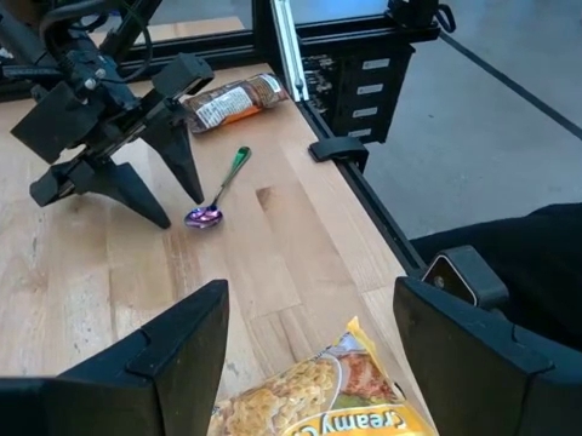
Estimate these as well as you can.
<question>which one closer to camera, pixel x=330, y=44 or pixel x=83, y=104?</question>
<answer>Pixel x=83, y=104</answer>
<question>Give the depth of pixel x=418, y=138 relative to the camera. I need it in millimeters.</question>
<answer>1777 mm</answer>
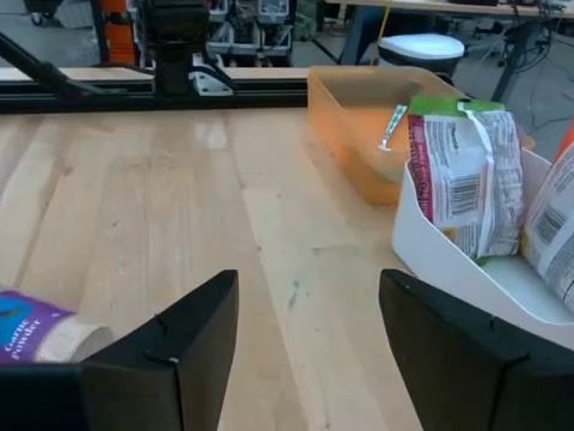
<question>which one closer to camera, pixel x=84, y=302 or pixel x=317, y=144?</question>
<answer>Pixel x=84, y=302</answer>
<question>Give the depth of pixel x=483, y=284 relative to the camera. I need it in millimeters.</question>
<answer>260 mm</answer>
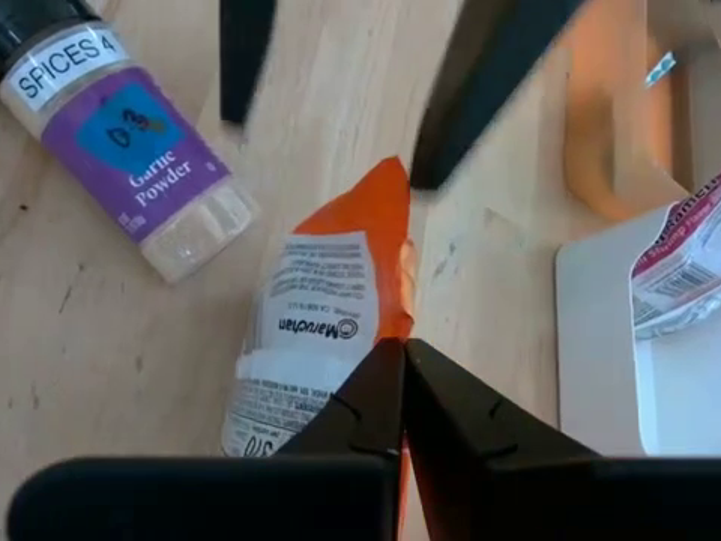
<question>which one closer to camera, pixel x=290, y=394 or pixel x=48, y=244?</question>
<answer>Pixel x=290, y=394</answer>
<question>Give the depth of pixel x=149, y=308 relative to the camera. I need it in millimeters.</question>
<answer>195 mm</answer>
